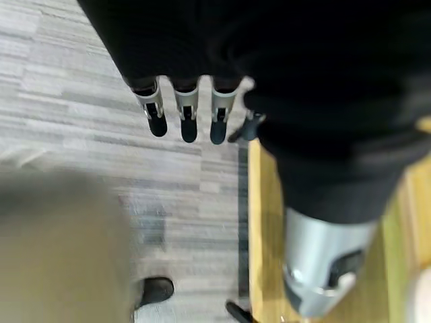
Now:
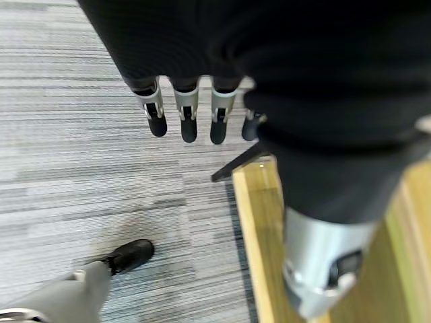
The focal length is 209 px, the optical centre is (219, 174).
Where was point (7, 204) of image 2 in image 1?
[49, 114]
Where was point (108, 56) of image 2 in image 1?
hidden
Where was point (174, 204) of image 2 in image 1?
[192, 152]
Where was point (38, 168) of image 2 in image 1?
[82, 91]
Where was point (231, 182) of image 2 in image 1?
[244, 146]
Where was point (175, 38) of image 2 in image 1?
on the gripper
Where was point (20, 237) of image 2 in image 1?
[54, 145]
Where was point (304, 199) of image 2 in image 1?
on the gripper
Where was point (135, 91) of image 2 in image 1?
on the gripper
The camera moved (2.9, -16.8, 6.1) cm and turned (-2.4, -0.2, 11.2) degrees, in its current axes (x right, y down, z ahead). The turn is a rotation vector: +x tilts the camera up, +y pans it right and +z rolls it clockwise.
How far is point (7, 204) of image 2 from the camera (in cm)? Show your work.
In image 1: (49, 114)
Lens distortion: small
Corrected for the turn = (49, 114) rotated by (2.4, 0.2, -11.2) degrees = (39, 139)
Disparity in y = 139 − 204 = -65 px
Pixels from centre = 139 − 174 = -35 px
Depth = (focal length × move down − pixels from centre × move ahead) / disparity = (209 × (-16.8) − (-35) × 6.1) / (-65) = (-3511.2 − (-213.5)) / (-65) = -3297.7 / (-65) = 50.7 cm
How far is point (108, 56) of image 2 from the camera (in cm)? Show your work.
In image 1: hidden, so can't triangulate
Depth by eye ≈ 64.2 cm
